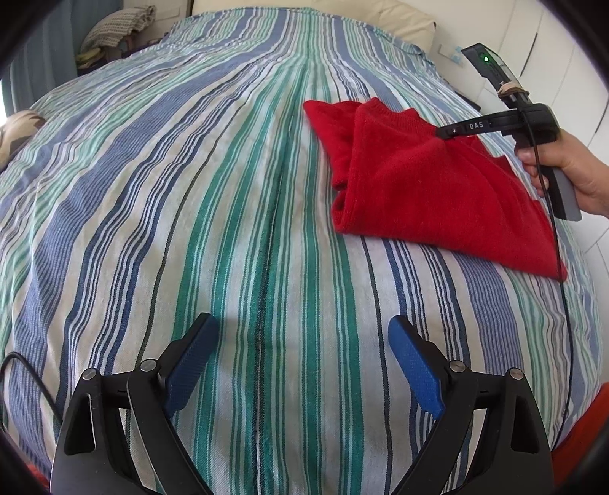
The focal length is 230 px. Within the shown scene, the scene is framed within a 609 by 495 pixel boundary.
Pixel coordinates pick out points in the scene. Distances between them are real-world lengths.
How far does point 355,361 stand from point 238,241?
0.290 ft

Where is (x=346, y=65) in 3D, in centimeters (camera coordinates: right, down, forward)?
(13.7, -56.4, 53.3)

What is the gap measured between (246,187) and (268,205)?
2.2 cm

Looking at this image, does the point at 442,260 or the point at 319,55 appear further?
the point at 319,55

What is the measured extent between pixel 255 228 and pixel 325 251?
43 millimetres

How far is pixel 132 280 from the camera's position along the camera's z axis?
0.103 m

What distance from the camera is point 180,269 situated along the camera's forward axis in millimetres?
113

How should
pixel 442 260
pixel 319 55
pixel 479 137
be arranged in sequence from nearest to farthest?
pixel 442 260, pixel 479 137, pixel 319 55

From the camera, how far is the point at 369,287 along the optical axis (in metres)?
0.125

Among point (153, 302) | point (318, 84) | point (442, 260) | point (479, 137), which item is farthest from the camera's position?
point (479, 137)

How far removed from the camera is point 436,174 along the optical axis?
0.162m

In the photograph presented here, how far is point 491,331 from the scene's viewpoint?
11.2 cm

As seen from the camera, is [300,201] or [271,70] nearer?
[300,201]

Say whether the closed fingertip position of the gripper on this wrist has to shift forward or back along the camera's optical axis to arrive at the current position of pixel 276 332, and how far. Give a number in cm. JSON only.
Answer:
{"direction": "back", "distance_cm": 2.6}

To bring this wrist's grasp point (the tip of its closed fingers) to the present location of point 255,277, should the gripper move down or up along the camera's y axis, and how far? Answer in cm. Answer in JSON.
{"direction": "up", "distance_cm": 2.2}

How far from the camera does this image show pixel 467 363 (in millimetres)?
100

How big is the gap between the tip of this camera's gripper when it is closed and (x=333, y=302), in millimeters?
23

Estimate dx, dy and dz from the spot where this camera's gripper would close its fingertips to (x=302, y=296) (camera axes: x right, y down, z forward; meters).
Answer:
(0.001, -0.013, -0.013)

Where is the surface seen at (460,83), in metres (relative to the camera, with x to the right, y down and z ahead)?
(1.298, -1.379, 1.197)

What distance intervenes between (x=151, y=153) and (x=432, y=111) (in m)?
0.469

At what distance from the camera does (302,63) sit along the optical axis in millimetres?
411

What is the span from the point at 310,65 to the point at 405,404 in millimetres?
595

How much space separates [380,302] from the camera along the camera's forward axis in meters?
0.120

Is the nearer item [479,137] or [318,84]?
[318,84]

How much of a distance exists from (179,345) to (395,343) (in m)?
0.094

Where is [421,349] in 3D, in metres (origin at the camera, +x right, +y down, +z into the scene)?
(0.047, 0.038, 0.078)

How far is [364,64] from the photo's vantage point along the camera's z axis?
2.190ft
